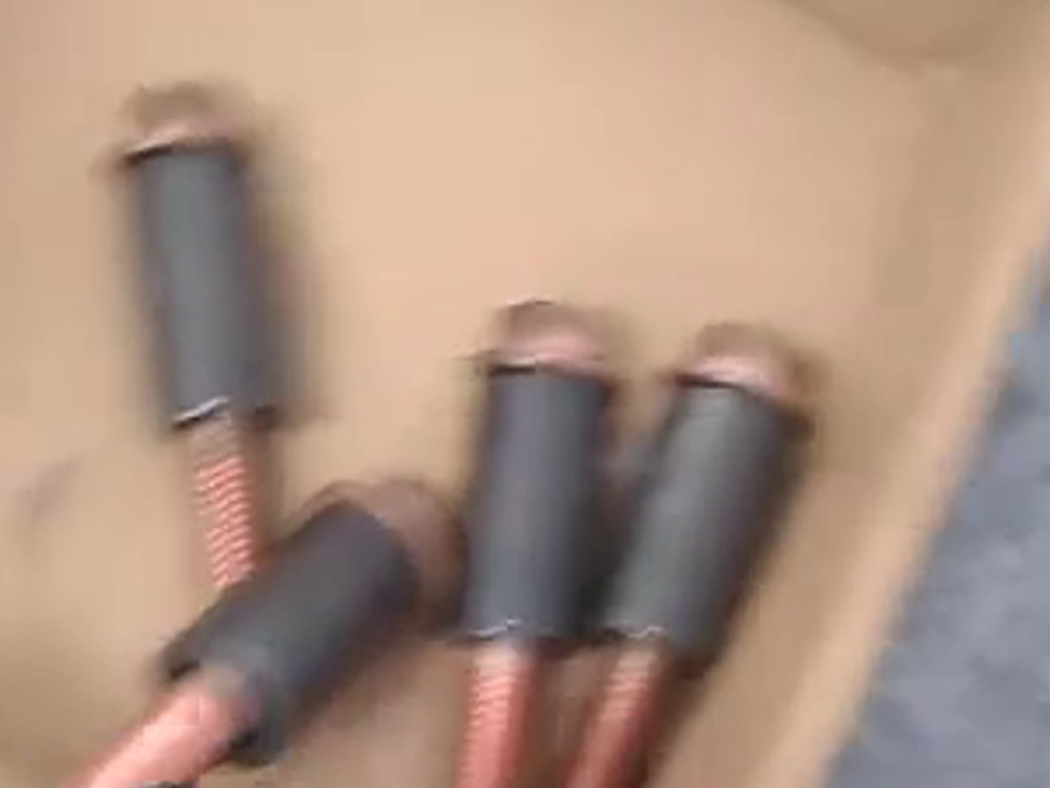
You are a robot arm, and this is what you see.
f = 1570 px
> In the real world, how wide is the black cylindrical metal sleeve at (x=533, y=506)?
Approx. 17 mm
> What is the longest dimension of the black cylindrical metal sleeve at (x=533, y=506)?
Approx. 36 mm
> Along the viewing direction, how far away is the black cylindrical metal sleeve at (x=533, y=506)?
Approx. 203 mm
